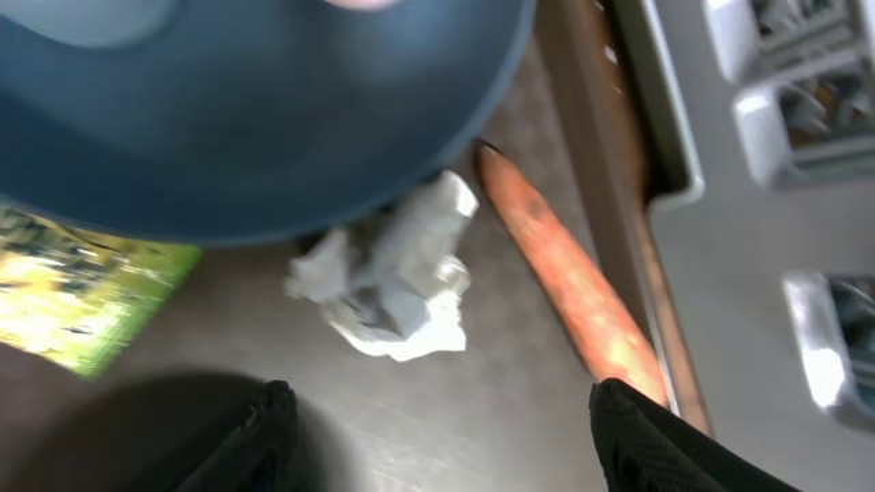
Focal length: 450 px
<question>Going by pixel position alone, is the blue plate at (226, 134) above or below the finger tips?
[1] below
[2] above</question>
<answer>2</answer>
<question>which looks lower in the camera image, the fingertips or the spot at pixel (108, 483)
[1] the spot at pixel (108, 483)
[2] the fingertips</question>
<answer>1</answer>
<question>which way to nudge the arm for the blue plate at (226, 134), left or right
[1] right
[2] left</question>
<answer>2</answer>
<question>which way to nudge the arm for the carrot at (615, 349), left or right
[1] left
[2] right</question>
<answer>2</answer>
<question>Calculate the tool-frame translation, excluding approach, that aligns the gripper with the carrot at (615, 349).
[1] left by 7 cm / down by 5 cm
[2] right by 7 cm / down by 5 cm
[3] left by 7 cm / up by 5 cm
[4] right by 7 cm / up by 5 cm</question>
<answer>2</answer>
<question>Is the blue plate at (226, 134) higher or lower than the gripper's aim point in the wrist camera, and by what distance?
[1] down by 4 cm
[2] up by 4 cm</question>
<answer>2</answer>
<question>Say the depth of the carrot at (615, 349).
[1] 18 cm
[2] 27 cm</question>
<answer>1</answer>
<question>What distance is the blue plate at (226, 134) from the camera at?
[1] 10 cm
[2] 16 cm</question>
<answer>2</answer>
